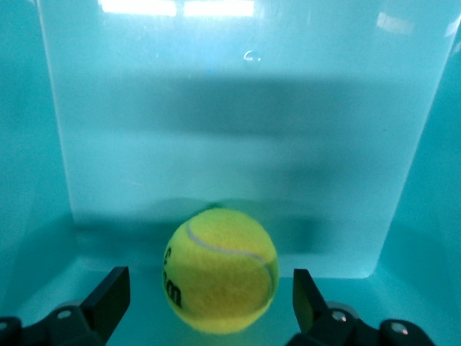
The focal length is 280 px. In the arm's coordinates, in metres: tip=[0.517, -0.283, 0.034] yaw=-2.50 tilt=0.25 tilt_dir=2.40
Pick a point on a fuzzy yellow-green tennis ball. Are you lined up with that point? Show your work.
Fuzzy yellow-green tennis ball: at (221, 264)
Spot straight below the gripper: (213, 275)
Error right in the image ≈ 0.004 m
Error up in the image ≈ 0.021 m
Image right, in the arm's axes = (cos(yaw), sin(yaw)) = (cos(-2.50), sin(-2.50)) = (-0.801, -0.598)
Image up, in the arm's axes = (-sin(yaw), cos(yaw)) = (0.598, -0.801)
Move = error right * image right + error up * image up = 0.004 * (-0.801, -0.598) + 0.021 * (0.598, -0.801) = (0.009, -0.019) m
New position = tip + move = (0.517, -0.283) + (0.009, -0.019) = (0.526, -0.302) m
Length of the move = sqrt(0.009^2 + (-0.019)^2) = 0.021 m
Lined up (within 0.02 m)? 0.021 >= 0.02, so no
